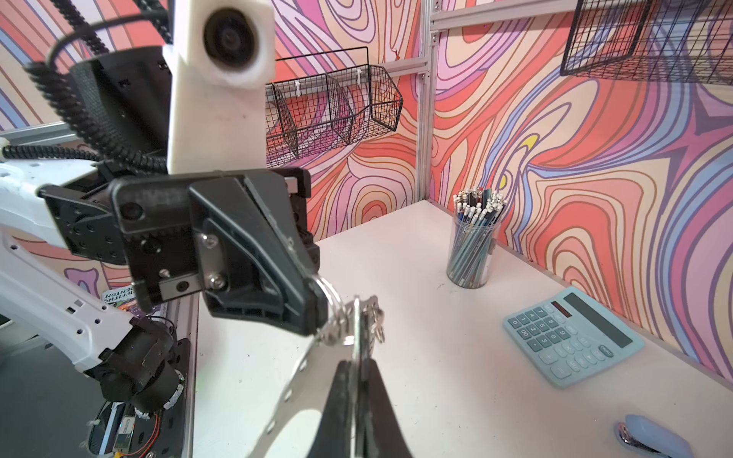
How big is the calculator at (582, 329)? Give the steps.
Actual size ≈ 15.9 cm
Opposite edges: (528, 357), (613, 314)
Size in pixels = √((613 − 528)² + (357 − 314)²) = 95 px
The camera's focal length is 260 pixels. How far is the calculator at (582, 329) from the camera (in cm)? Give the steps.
Depth = focal length × actual size / size in pixels = 260 × 15.9 / 95 = 43.5 cm
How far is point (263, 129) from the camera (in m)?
0.143
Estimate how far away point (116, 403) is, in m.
0.422
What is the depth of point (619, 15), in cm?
37.5
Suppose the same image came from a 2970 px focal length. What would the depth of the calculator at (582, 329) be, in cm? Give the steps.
Depth = focal length × actual size / size in pixels = 2970 × 15.9 / 95 = 497.1 cm
